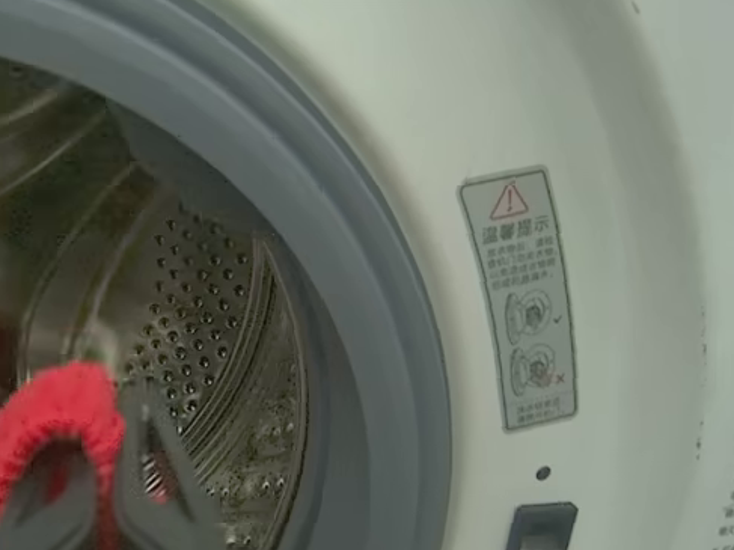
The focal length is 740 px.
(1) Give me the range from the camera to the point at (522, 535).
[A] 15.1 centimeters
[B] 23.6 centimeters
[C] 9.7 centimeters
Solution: [B]
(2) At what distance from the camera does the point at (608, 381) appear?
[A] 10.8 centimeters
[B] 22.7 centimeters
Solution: [B]
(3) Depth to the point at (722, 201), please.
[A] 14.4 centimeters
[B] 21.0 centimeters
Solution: [B]
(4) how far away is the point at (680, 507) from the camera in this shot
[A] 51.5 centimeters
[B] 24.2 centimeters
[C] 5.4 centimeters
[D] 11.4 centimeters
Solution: [B]
